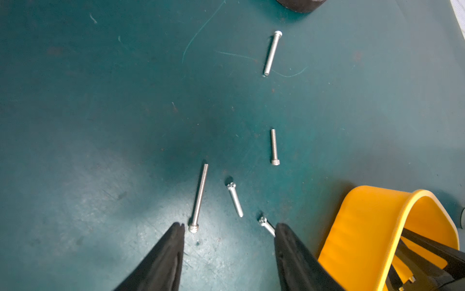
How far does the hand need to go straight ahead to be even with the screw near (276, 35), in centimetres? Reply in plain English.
That'd be 13.1 centimetres.
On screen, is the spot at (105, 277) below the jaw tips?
Yes.
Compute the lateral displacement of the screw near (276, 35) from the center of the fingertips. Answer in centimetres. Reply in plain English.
From here, 4.7 centimetres right.
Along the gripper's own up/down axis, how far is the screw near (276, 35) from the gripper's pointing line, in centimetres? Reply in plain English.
10.3 centimetres up in the tool frame.
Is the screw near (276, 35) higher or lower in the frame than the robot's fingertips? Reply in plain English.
In the frame, the screw near (276, 35) appears higher than the robot's fingertips.
